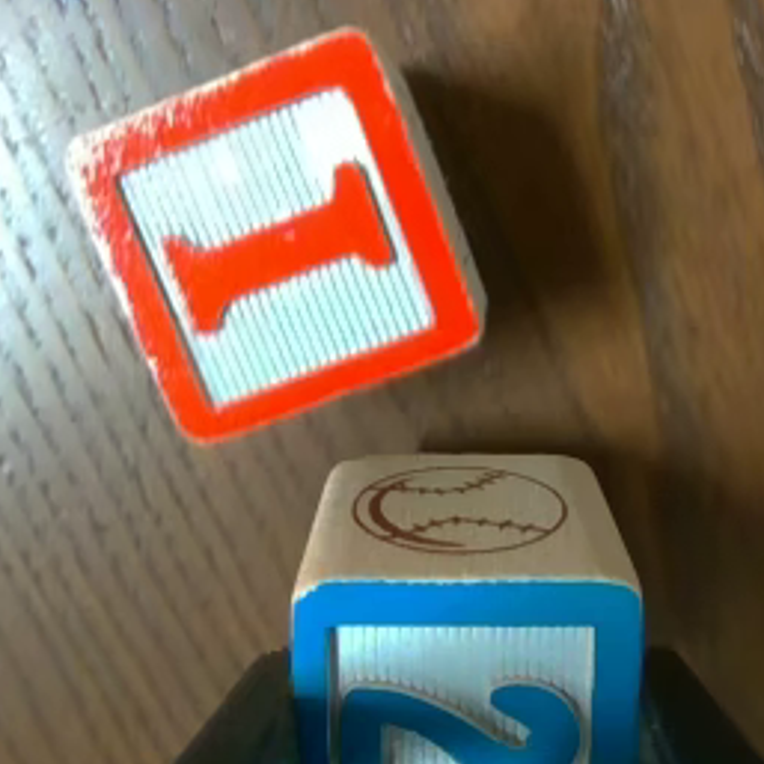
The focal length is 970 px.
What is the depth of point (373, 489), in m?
0.10
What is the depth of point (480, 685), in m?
0.08
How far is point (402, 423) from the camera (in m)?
0.12
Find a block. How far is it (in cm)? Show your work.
Location: (266, 203)
Opposite edges: (217, 81), (342, 393)
Apparent size = sqrt((342 - 217)^2 + (393 - 81)^2) = 336 px
Real size ≈ 2.9 cm
Distance = focal length * real size / apparent size = 970 * 2.9 / 336 = 8.4 cm
